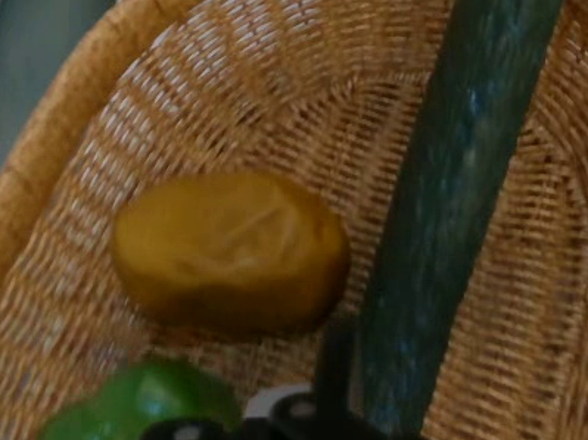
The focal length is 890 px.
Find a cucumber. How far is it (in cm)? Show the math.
Pixel: (469, 143)
Edge pixels: (418, 115), (514, 146)
Span in pixels = √((514 − 418)² + (146 − 115)²) = 101 px
True span ≈ 3.8 cm
Depth = focal length × true span / span in pixels = 890 × 3.8 / 101 = 33.5 cm
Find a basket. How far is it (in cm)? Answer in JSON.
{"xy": [212, 22], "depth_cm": 39.4}
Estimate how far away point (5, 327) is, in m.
0.341
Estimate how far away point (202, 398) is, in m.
0.284
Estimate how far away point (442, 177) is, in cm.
31.6
